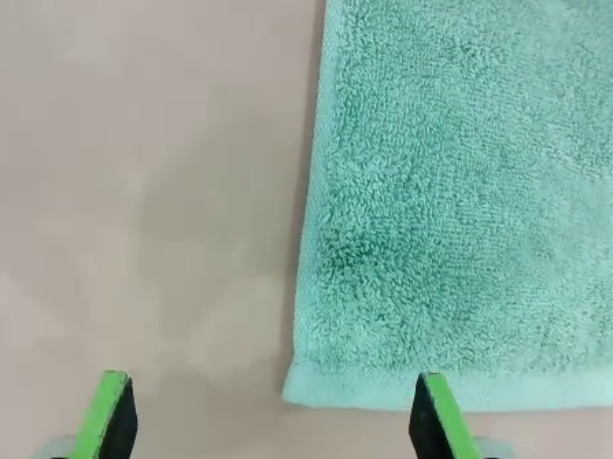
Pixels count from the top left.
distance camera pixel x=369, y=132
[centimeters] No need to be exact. 16
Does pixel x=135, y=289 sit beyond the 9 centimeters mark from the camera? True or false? true
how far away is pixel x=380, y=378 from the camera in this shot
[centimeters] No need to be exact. 18
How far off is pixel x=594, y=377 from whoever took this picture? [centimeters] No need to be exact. 19
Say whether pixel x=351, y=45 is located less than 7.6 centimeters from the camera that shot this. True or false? false
